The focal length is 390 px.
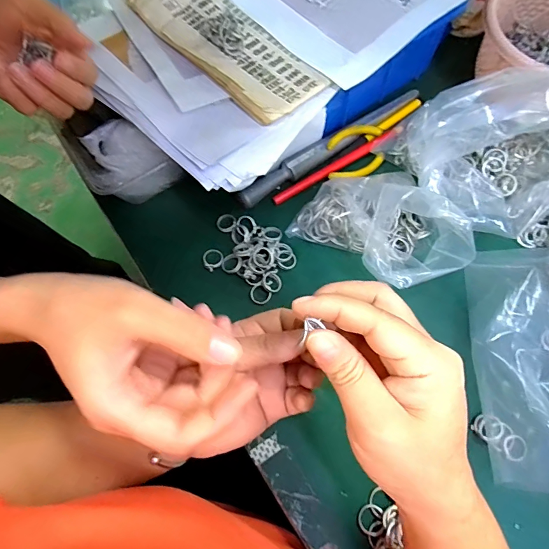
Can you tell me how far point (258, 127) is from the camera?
0.315m

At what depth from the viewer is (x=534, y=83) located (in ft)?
1.027

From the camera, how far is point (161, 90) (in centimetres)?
33.5

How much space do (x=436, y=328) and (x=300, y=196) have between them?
7.31 inches

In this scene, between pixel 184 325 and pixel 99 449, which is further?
pixel 99 449

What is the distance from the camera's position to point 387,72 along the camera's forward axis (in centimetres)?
40.2

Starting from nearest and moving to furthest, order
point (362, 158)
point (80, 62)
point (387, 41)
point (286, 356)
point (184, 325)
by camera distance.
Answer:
point (184, 325) < point (286, 356) < point (80, 62) < point (387, 41) < point (362, 158)

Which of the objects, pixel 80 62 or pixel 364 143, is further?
pixel 364 143

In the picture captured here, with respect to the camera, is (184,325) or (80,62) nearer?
(184,325)

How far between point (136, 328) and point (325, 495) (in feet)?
0.752

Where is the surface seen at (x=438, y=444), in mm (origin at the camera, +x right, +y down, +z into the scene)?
(75, 77, 175)

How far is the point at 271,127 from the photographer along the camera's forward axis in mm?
317

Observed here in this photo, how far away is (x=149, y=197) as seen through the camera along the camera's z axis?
401 millimetres

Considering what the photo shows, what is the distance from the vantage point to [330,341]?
19.0cm

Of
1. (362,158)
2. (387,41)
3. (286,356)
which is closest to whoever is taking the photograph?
(286,356)

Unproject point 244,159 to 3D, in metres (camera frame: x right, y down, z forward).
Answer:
(-0.024, -0.092, 0.308)

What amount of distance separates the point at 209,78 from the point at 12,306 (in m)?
0.244

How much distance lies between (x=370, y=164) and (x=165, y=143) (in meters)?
0.212

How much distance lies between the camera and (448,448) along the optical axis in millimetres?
177

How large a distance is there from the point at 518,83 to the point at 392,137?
0.118m

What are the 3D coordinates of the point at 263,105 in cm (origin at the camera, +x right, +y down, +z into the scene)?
(-0.9, -13.7, 31.2)

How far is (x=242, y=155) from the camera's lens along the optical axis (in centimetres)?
30.7

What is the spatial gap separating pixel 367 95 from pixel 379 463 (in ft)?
1.209
